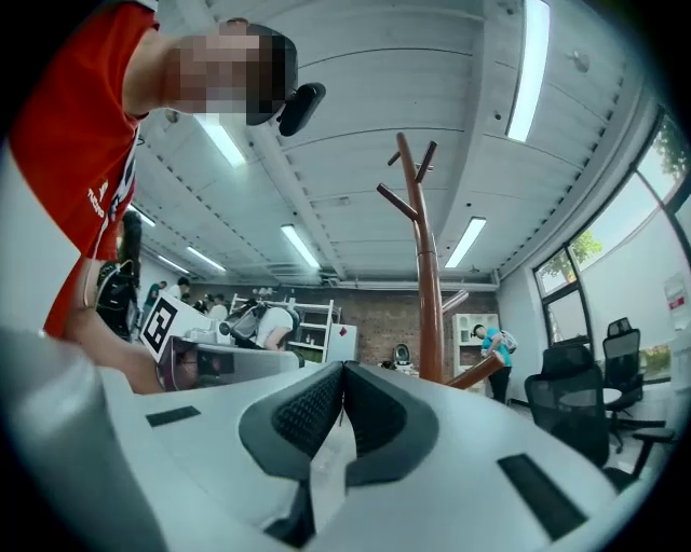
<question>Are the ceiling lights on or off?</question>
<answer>Switched on</answer>
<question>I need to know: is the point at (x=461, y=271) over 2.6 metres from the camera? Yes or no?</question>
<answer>yes</answer>
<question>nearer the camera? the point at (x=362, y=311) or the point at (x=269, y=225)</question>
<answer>point at (x=269, y=225)</answer>
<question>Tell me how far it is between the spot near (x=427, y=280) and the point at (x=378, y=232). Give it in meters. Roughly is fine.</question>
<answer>2.6</answer>
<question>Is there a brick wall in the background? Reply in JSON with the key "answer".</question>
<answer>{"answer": "yes"}</answer>
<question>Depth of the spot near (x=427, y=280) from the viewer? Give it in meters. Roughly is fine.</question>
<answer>0.2</answer>
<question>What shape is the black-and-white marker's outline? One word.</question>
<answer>Square</answer>
